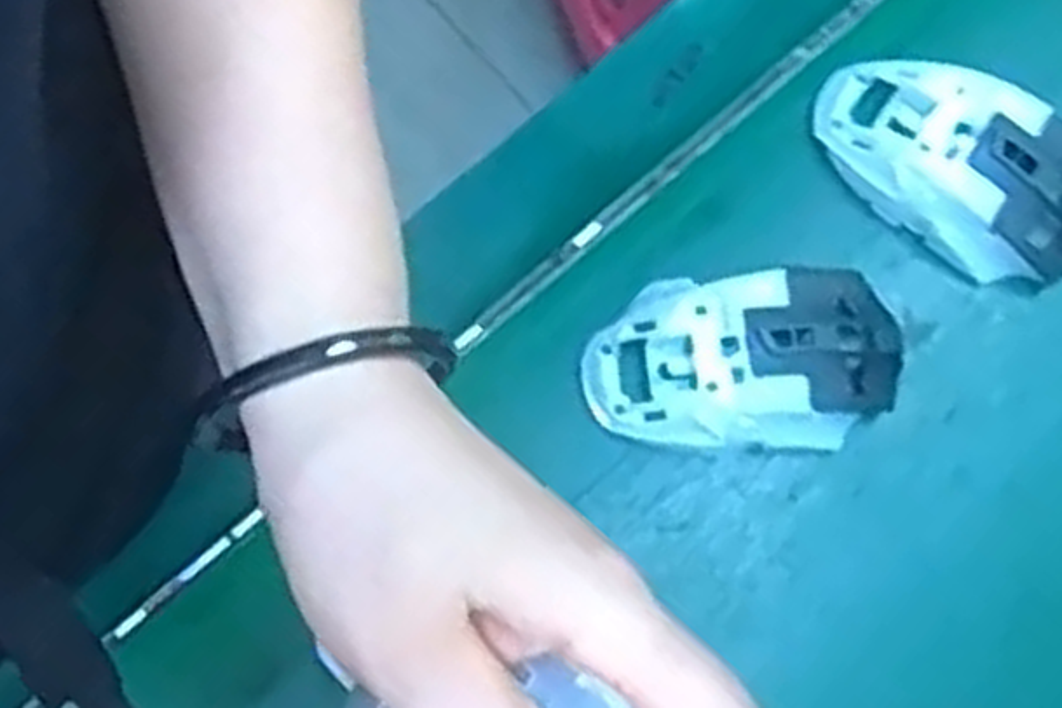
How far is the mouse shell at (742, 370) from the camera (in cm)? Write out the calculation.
Opposite edges: (584, 350), (904, 360)
Actual span ≈ 12.0 cm
Apparent span = √((904 - 584)² + (360 - 350)²) = 320 px
Focal length ≈ 1400 px
Distance = focal length · actual span / apparent span = 1400 · 12.0 / 320 = 52.5 cm
